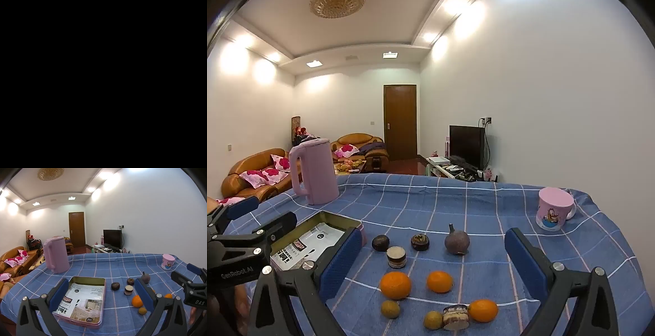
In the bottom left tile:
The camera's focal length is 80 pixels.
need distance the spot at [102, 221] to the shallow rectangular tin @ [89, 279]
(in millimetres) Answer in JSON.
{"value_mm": 2577}
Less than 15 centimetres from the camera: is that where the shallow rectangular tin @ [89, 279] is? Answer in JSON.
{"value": false}
